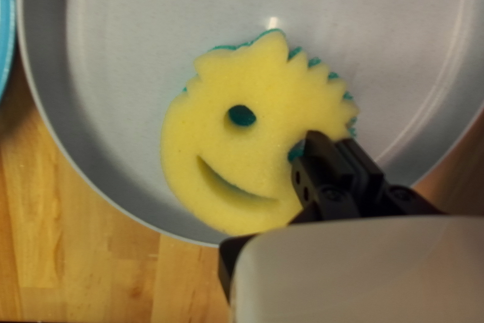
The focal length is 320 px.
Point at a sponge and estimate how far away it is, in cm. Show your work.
Location: (237, 143)
Edges: (195, 215), (302, 51)
Apparent span = sqrt((302 - 195)**2 + (215 - 51)**2) = 196 px
Physical span ~ 9.6 cm
Depth = focal length * physical span / apparent span = 320 * 9.6 / 196 = 15.7 cm
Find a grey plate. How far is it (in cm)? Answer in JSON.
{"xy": [117, 89], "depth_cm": 18.3}
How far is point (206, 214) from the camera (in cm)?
17.0
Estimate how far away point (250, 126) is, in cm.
15.8
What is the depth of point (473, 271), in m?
0.07
